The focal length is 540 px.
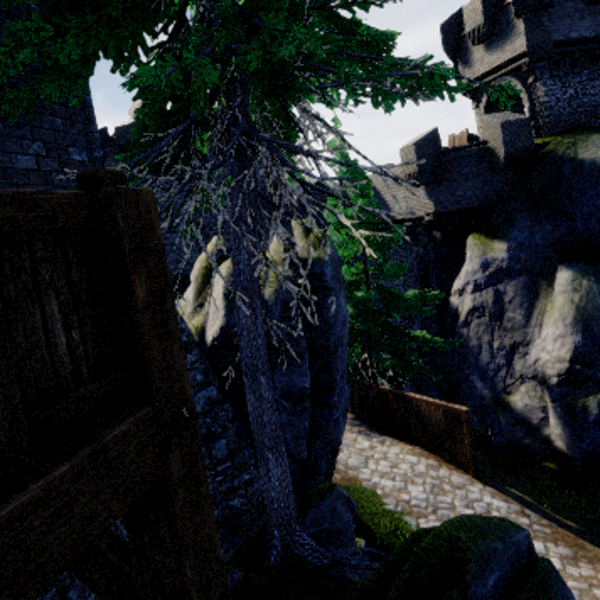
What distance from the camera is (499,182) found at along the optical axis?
72.5 ft

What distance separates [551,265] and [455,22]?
13.6 m

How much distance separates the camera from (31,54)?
486cm

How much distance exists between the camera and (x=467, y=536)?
4.20 metres

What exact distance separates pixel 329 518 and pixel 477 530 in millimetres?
1620

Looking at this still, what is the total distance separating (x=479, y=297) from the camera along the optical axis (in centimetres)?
2093

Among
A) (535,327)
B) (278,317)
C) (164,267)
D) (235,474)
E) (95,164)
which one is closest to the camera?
(164,267)

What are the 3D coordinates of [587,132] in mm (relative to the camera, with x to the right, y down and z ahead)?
(11135, -6621, 21562)

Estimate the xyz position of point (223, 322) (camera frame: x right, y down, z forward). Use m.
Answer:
(-1.32, 0.36, 9.06)

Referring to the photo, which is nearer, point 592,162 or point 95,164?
point 95,164

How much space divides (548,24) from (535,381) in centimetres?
1387

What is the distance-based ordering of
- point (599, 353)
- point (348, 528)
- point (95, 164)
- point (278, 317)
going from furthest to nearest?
point (599, 353) → point (278, 317) → point (95, 164) → point (348, 528)

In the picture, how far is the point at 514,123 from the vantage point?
69.3 ft

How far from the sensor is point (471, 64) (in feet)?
83.8

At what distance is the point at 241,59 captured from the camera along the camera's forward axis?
3957 millimetres

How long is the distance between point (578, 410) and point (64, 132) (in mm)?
16999

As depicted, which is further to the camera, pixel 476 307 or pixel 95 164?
pixel 476 307

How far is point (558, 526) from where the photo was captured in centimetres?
1391

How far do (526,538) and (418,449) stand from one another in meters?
12.8

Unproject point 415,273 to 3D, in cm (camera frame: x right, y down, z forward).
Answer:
(543, -134, 2619)

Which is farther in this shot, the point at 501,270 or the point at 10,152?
the point at 501,270

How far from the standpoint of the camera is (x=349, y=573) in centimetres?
608

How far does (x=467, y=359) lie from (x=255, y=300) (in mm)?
17102
